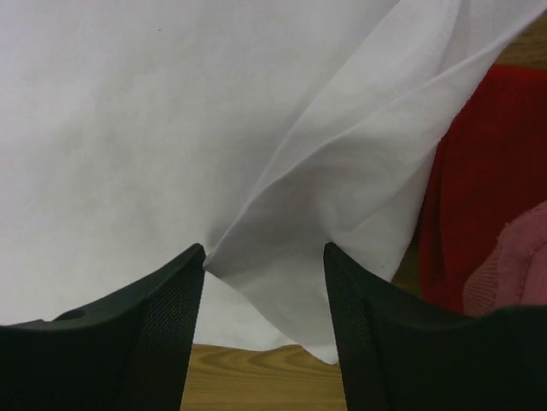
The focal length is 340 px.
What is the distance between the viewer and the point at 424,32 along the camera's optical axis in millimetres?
100

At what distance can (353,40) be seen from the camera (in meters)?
0.115

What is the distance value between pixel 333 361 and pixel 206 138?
12.1cm

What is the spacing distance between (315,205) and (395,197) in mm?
30

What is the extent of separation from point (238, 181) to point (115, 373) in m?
0.089

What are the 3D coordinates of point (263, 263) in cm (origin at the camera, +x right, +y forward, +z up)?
(-0.5, 14.2, -2.4)

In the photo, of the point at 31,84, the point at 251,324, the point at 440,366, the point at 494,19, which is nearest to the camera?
the point at 440,366

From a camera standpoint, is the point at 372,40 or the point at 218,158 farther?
the point at 218,158

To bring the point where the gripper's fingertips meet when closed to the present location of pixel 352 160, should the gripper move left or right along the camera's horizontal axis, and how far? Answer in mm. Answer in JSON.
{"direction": "right", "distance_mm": 32}

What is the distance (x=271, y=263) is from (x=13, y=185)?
4.76 inches

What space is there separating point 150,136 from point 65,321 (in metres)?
0.084

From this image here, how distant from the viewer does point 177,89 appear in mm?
126

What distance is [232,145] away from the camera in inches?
5.32

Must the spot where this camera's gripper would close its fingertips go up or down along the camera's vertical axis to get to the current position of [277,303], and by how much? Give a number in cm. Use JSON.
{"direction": "down", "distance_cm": 2.4}

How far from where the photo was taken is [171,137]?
0.442 feet

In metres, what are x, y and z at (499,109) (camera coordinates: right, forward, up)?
(0.080, 0.119, 0.035)

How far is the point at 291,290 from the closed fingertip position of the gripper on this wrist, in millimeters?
22

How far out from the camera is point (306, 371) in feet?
0.660

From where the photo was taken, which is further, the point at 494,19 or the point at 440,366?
the point at 494,19

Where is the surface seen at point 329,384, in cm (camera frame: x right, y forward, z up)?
(3.3, 20.6, -10.9)

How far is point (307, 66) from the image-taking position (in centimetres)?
12.0

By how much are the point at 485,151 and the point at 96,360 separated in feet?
0.454

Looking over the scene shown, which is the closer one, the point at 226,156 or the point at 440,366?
the point at 440,366

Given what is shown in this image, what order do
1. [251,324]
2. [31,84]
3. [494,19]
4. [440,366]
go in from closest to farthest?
[440,366]
[494,19]
[31,84]
[251,324]

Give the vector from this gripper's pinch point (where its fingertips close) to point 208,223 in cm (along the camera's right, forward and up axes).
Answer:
(-2.4, 0.4, 1.2)

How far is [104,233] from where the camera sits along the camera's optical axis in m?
0.159

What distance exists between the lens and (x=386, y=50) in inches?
4.13
